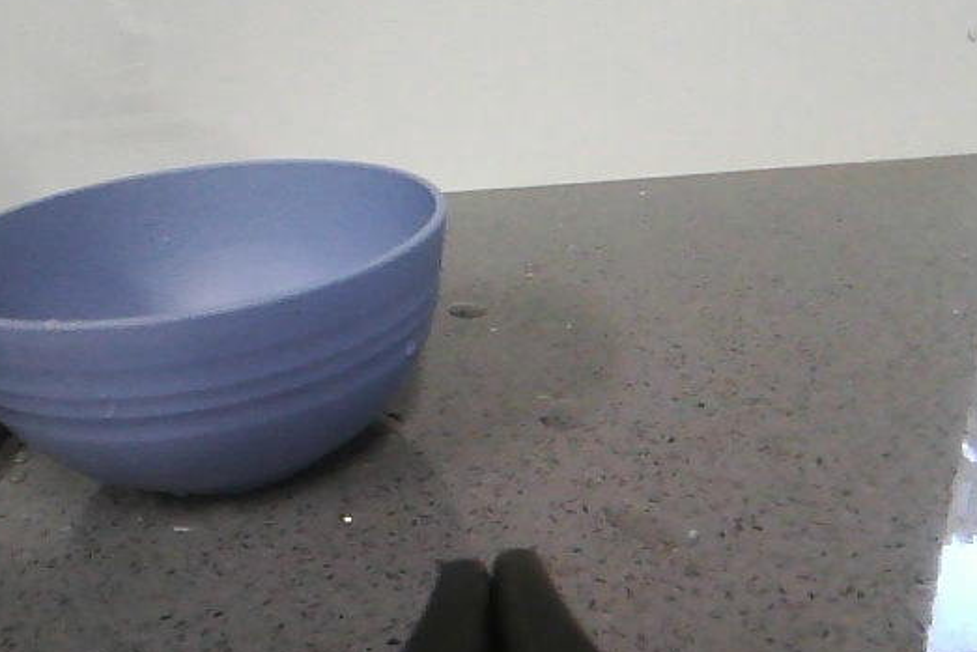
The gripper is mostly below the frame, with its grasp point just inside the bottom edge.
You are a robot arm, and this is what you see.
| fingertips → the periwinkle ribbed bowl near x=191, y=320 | 119 millimeters |
